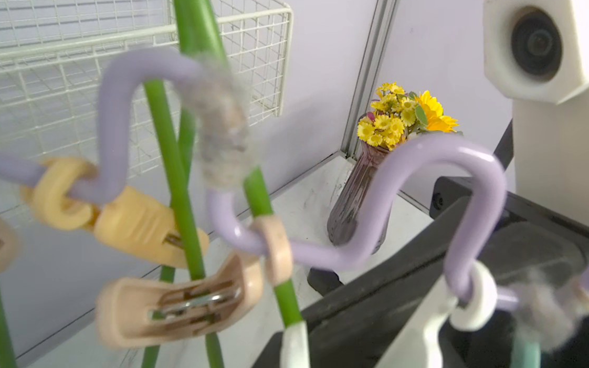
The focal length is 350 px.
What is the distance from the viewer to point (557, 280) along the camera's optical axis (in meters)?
0.087

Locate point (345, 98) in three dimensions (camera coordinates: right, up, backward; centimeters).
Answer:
(11.0, 17.0, -72.7)

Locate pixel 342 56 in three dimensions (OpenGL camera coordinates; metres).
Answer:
(0.091, 0.223, -0.640)

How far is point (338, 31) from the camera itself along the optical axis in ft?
1.931

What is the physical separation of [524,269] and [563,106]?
5.1 cm

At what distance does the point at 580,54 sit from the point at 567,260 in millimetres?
53

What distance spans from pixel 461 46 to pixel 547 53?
566mm

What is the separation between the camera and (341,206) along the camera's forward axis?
0.586 m

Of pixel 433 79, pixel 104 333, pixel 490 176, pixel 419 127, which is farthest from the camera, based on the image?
pixel 433 79

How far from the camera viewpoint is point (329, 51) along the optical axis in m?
0.602

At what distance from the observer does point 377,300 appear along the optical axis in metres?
0.098

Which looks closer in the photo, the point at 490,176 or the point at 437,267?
the point at 490,176

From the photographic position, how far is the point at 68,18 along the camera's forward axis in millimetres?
315

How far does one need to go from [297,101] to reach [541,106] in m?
0.525

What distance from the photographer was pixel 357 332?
94mm

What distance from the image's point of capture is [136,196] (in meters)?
0.093

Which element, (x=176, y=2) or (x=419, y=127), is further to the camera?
(x=419, y=127)

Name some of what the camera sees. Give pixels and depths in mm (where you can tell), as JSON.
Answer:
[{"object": "lilac clothes hanger", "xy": [484, 169]}, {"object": "white clothespin", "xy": [412, 359], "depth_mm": 79}]
